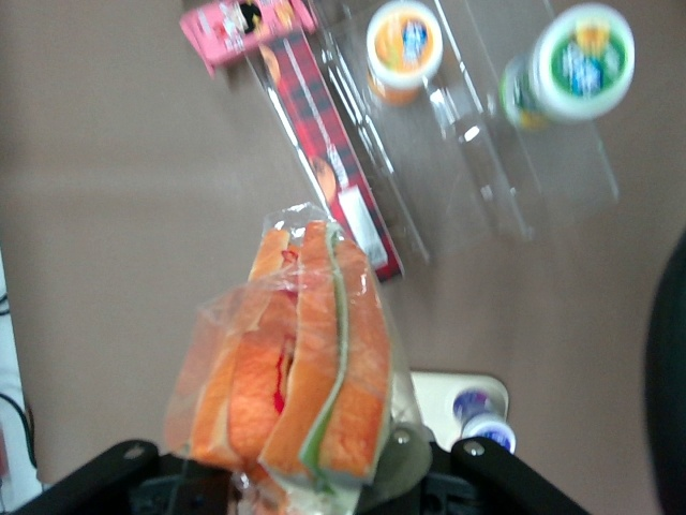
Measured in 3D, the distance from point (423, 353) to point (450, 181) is 21.5 centimeters.
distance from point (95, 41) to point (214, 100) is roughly 14.9 centimeters
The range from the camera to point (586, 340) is 50.9 centimeters.
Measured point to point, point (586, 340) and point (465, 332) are 15.1 centimeters apart.
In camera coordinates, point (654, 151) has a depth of 46.3 centimeters.
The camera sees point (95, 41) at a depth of 46.6 centimeters.
